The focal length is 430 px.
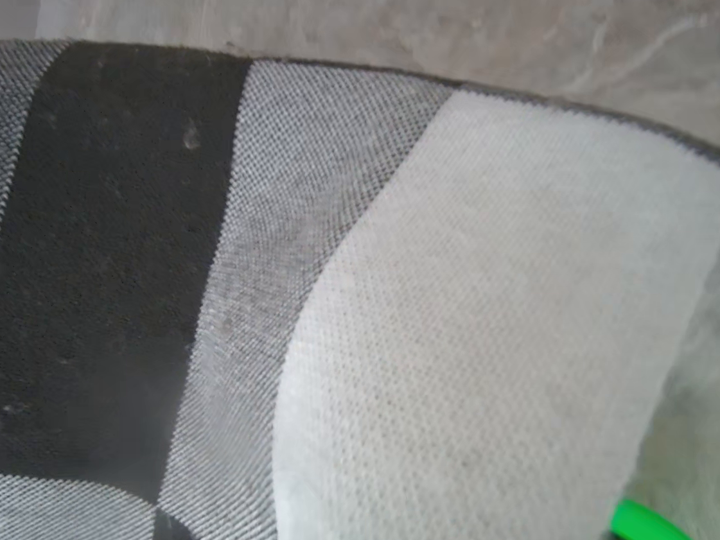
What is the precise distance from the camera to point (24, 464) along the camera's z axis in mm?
164

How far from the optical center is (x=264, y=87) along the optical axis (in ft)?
0.513

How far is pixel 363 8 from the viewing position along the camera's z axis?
0.398m

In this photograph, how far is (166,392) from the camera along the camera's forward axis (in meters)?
0.154

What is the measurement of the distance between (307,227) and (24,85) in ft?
0.442

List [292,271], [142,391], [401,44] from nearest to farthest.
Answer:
1. [292,271]
2. [142,391]
3. [401,44]

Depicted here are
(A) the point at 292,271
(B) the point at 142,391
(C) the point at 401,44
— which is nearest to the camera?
(A) the point at 292,271

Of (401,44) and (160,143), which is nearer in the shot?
(160,143)

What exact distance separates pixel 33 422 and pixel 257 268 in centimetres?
11.4

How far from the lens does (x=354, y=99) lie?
0.462 feet

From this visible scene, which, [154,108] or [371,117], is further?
[154,108]

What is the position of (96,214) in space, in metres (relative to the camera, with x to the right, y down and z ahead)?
(-0.097, -0.019, 0.161)

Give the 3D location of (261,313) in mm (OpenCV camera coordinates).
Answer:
(-31, 13, 132)

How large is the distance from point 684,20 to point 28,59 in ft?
1.245

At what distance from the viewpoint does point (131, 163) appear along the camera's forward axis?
162mm

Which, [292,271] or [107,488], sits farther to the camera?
[107,488]

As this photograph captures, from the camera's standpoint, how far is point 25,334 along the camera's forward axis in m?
0.162

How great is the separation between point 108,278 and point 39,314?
0.104 feet

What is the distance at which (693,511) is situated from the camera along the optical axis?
270mm

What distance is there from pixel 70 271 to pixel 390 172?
126mm

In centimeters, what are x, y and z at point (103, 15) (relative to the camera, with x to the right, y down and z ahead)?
(-28.9, -26.3, 51.3)

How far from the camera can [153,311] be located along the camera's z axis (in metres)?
0.156

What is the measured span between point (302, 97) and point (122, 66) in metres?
0.082
